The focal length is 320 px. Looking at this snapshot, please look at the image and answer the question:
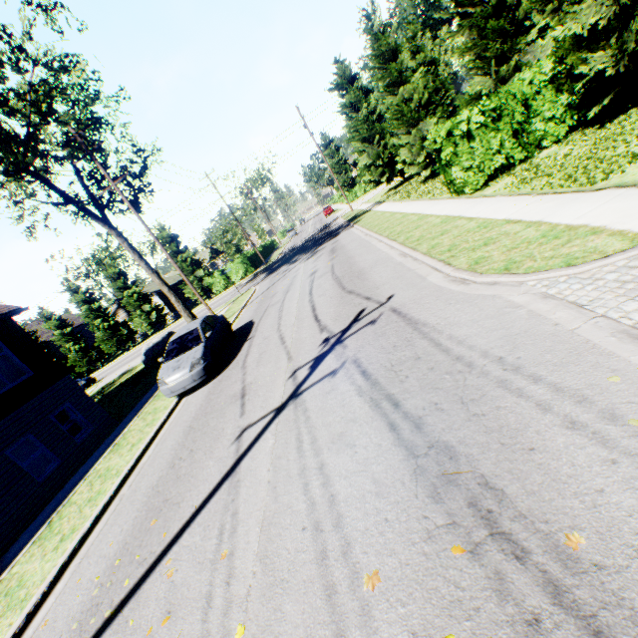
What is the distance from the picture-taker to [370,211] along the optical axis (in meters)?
26.1

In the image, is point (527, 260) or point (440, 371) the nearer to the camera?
point (440, 371)

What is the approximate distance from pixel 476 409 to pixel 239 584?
3.23 metres

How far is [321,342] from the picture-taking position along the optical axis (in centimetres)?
805

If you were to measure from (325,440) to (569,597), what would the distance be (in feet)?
9.98

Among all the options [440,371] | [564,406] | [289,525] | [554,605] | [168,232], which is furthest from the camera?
[168,232]

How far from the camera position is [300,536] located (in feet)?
11.5

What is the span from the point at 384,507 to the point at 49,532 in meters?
8.12

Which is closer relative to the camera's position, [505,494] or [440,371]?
[505,494]

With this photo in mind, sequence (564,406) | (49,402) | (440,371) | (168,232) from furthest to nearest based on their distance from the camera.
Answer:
(168,232), (49,402), (440,371), (564,406)

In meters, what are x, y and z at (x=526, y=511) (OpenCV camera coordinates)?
(1.66, 1.54, 2.55)

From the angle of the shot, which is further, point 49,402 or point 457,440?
point 49,402

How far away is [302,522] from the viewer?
3.66 meters

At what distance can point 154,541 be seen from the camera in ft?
16.1

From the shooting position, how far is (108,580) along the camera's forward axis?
4.72 metres

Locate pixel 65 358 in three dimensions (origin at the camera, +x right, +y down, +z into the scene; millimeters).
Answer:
(-35789, 5555, 45000)

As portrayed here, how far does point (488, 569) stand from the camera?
2.37 metres

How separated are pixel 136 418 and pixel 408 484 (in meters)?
11.1

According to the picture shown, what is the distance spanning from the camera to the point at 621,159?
7273mm

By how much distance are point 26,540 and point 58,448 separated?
6414mm

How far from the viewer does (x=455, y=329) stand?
5266mm

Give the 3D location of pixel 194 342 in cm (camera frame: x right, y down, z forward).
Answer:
(-436, 82, 1120)

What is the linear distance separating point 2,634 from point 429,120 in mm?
26321
